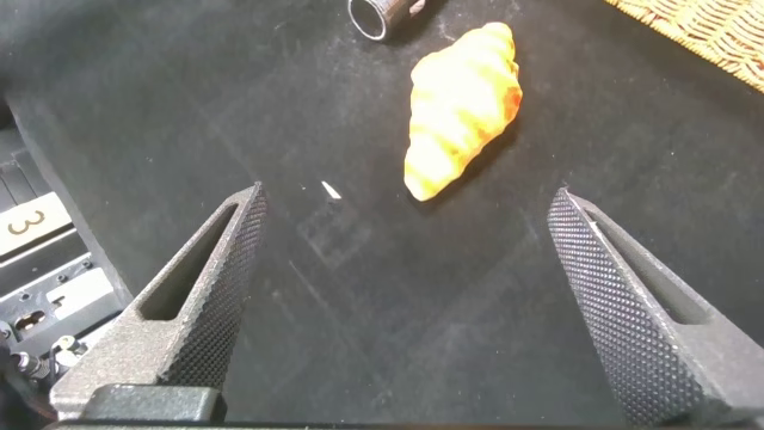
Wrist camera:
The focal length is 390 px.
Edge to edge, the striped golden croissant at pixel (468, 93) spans 0.08m.
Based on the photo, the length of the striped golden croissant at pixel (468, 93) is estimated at 0.12m.
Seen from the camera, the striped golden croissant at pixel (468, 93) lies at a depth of 0.27m.
